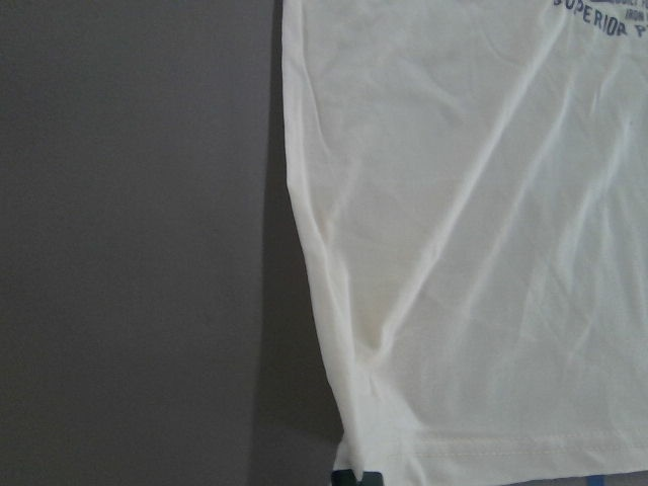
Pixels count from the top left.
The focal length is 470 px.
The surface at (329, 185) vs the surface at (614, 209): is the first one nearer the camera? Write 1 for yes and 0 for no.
1
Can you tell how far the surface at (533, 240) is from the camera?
23.4 centimeters.
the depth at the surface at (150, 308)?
18.9 centimeters.
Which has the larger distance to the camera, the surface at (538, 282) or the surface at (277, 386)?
The surface at (538, 282).
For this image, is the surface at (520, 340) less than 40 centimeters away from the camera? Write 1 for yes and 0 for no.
1
